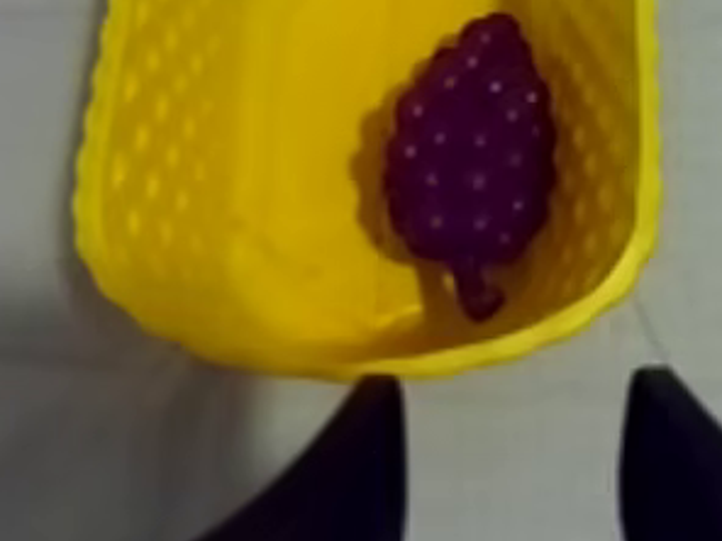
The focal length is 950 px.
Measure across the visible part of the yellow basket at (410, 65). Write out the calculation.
True size ~ 19.0 cm
Endpoints: (96, 65), (652, 65)
Size in pixels = 652 - 96 = 556 px
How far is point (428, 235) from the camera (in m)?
0.361
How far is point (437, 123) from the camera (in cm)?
36.8
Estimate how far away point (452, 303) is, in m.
0.389
